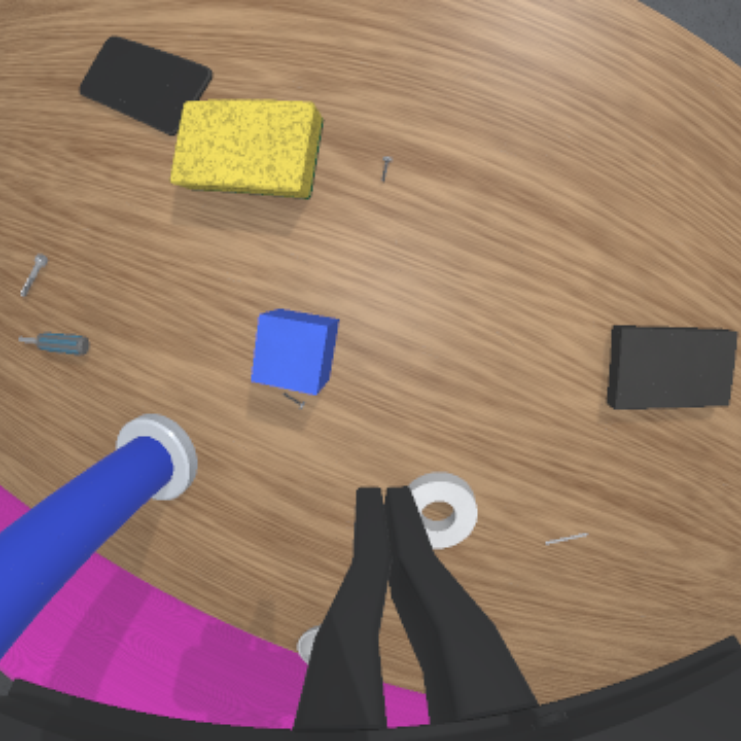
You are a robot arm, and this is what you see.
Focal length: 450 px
The lateral offset of the phone near (145, 83) from the gripper fingertips is 0.189m left.
Relative to the jaws, the side-to-side position of the spot at pixel (554, 19) is 0.190m right.
Horizontally, the screwdriver near (60, 342) is offset from the gripper to the left.
Measured left/right from the fingertips, the block near (295, 350) sits 0.036m left.
Measured from the fingertips, the spot at pixel (385, 387) is 0.269m away.
Lining my fingers up with the box near (669, 367) takes a sideways move of 0.278m right.
